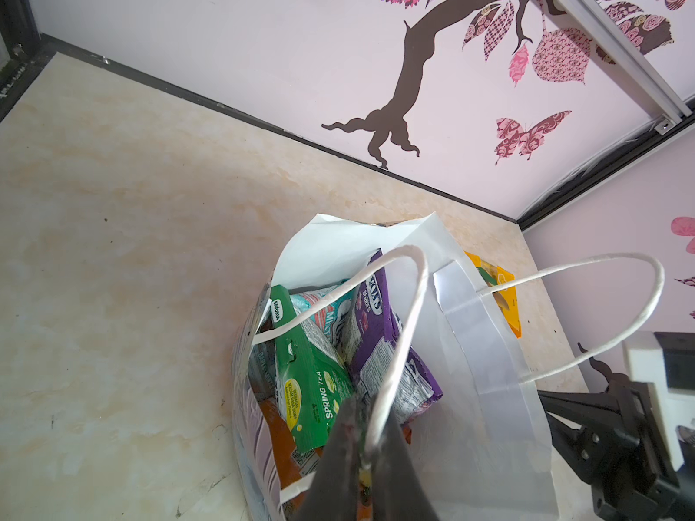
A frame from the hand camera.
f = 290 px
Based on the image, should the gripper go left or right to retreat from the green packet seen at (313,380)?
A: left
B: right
B
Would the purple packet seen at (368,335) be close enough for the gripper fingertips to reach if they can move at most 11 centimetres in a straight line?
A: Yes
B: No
B
